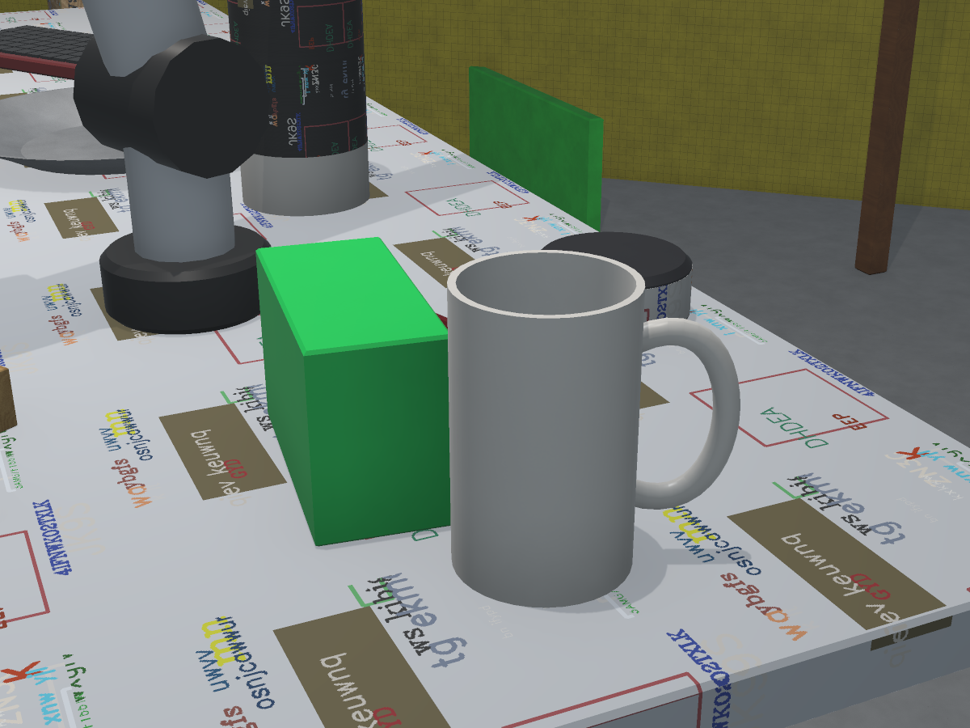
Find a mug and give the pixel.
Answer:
(560, 422)

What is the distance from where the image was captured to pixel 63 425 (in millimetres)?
617

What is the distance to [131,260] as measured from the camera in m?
0.72

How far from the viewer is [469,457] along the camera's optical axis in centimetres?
47.2

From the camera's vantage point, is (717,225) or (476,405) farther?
(717,225)

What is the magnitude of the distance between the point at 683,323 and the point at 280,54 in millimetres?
475

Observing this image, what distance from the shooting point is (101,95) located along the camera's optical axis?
691 millimetres

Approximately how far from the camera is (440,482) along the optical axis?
20.60 inches

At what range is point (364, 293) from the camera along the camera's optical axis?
1.774 ft

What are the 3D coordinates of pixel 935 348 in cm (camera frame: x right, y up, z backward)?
(81.9, 2.9, -246.1)

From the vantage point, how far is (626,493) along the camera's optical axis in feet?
1.58

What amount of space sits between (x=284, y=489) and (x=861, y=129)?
2.92 meters

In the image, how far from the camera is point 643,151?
3436mm

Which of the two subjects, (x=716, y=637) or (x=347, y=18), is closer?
(x=716, y=637)

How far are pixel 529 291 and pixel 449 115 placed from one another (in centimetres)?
313.4

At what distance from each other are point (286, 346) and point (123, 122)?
0.22m

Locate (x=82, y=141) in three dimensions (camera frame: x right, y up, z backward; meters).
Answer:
(-0.320, 0.176, -1.075)

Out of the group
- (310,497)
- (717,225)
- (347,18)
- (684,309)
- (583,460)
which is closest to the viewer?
(583,460)
